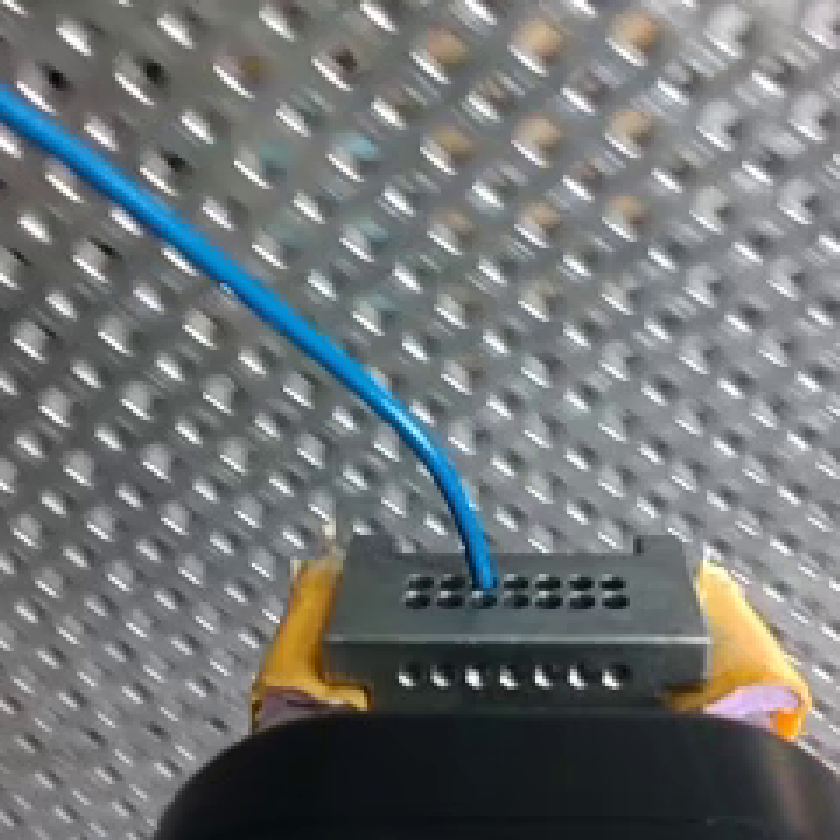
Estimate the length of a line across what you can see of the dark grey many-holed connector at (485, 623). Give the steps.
Real size ~ 4.1 cm
Opposite edges: (323, 623), (705, 623)
Size in the image = 705 - 323 = 382 px
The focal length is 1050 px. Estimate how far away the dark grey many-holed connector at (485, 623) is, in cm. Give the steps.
Distance from the camera = focal length * real size / size in the image = 1050 * 4.1 / 382 = 11.3 cm
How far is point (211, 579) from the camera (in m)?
0.304
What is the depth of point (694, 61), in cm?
22.1
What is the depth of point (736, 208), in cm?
24.3
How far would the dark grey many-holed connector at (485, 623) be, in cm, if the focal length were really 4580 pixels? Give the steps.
Distance from the camera = focal length * real size / size in the image = 4580 * 4.1 / 382 = 49.2 cm
